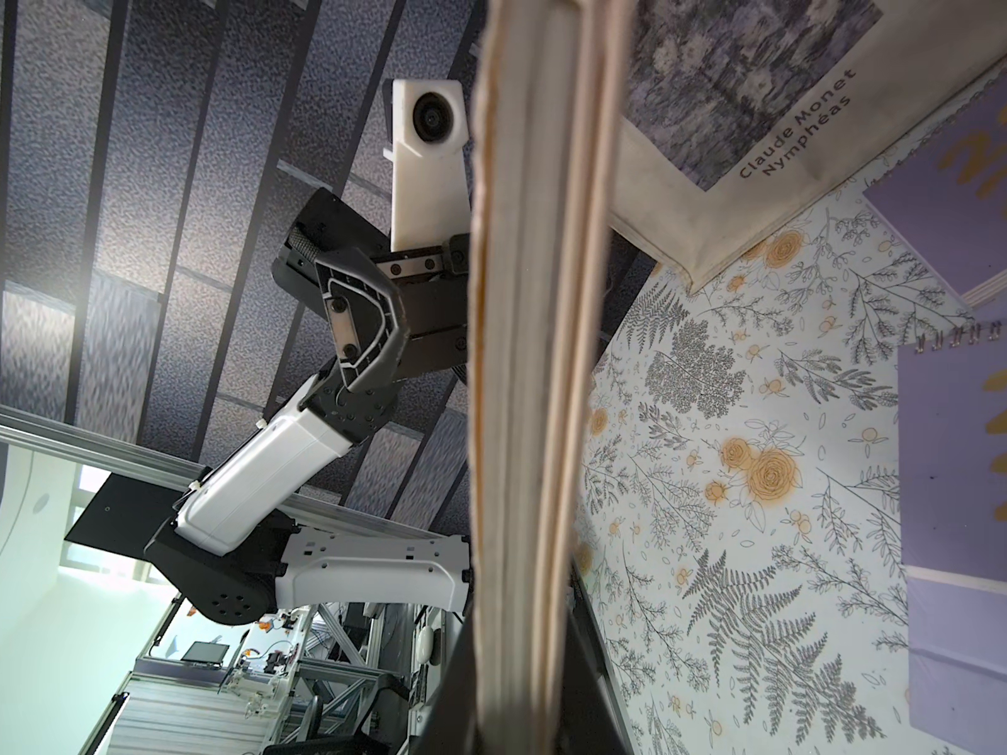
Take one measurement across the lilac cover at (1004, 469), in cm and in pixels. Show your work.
Physical size ≈ 13.0 cm
Opposite edges: (1004, 333), (1004, 581)
Apparent size = 581 - 333 = 248 px
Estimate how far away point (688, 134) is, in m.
0.410
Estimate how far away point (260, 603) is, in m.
0.403
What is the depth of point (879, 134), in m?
0.369
